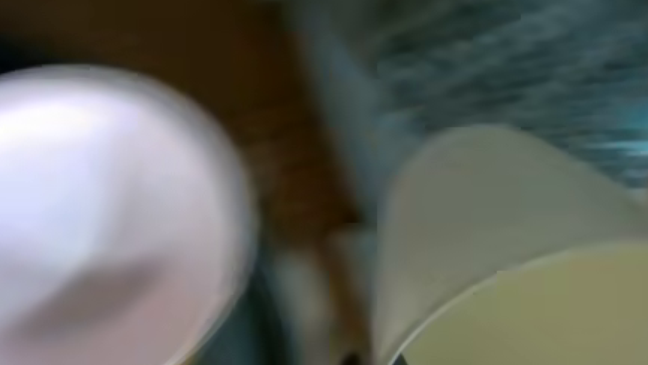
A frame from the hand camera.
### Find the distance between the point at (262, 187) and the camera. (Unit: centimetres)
29.0 cm

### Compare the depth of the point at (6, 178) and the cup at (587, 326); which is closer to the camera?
the cup at (587, 326)

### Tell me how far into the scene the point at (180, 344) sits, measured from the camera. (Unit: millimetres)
199 mm

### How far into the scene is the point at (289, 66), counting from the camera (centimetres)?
30.4 cm

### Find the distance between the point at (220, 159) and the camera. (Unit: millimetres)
274 mm

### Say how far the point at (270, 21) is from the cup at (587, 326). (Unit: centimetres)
24.1 cm

